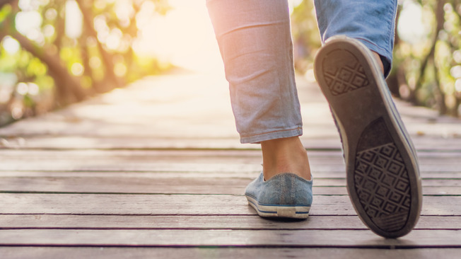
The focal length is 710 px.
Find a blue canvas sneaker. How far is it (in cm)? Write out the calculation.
Location: (281, 196)
Opposite edges: (244, 194), (311, 197)
Apparent size = √((311 − 244)² + (197 − 194)²) = 67 px
Physical size ≈ 8.6 cm
Distance = focal length × physical size ÷ apparent size = 710 × 8.6 ÷ 67 = 91.1 cm
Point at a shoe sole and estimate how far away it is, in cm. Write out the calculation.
Location: (370, 138)
Opposite edges: (336, 36), (401, 236)
Apparent size = √((401 − 336)² + (236 − 36)²) = 210 px
Physical size ≈ 23.7 cm
Distance = focal length × physical size ÷ apparent size = 710 × 23.7 ÷ 210 = 80.1 cm
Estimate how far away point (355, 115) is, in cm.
81.0
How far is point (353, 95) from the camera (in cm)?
81.0
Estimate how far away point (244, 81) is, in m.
0.911
